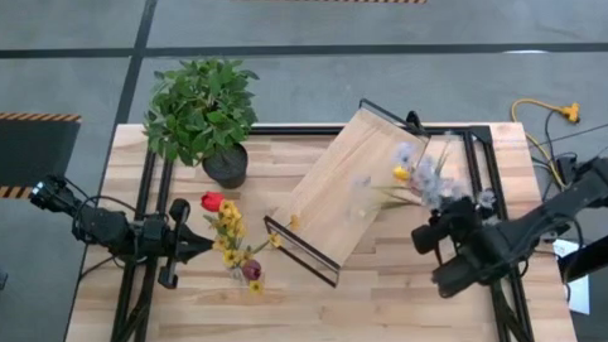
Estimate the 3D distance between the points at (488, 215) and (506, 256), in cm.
18.4
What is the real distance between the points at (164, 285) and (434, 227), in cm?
54.6
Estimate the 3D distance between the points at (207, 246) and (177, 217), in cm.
9.4
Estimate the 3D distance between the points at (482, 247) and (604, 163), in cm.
27.7
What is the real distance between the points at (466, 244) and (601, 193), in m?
0.220
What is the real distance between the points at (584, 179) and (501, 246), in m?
0.177
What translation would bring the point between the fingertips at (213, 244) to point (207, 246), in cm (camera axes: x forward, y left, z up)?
-0.6, 1.2, -0.4
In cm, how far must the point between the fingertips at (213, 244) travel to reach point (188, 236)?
5.4
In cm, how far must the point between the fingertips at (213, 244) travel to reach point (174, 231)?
8.7
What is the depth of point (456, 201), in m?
0.734
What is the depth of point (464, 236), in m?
0.741
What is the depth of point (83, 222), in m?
0.858
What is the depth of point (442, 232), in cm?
79.5
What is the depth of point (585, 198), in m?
0.642
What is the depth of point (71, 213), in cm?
87.1
